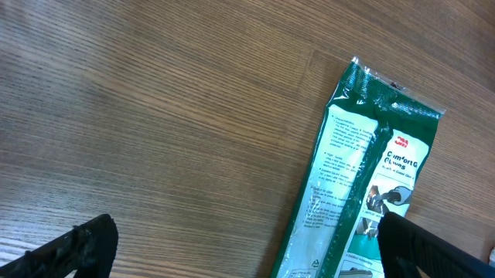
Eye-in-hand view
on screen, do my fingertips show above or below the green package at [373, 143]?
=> below
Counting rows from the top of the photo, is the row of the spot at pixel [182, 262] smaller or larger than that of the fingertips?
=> larger
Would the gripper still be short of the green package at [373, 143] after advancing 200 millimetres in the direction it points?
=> no
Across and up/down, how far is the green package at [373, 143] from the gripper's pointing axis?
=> right: 123 millimetres, down: 37 millimetres
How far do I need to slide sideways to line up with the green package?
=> right: 123 millimetres
